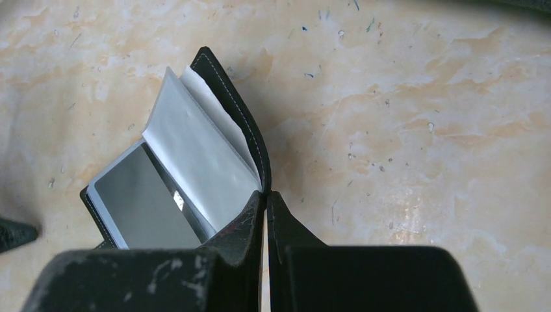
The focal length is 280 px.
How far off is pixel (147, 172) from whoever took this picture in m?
0.197

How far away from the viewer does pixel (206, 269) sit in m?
0.032

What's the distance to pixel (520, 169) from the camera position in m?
0.162

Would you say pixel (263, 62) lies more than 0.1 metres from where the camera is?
yes

